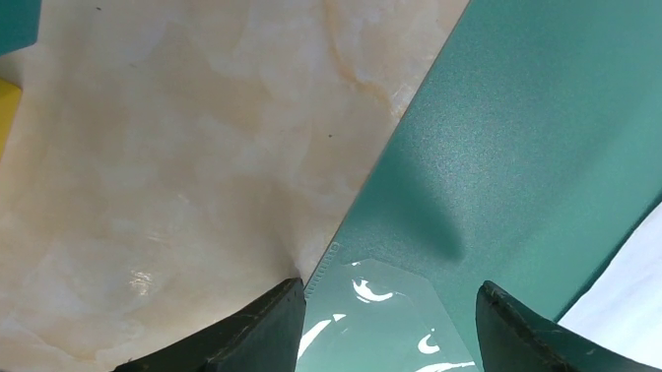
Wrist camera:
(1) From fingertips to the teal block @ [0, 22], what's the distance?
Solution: 117 mm
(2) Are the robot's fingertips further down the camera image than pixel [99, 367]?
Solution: no
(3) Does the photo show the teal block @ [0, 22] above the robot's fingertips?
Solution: yes
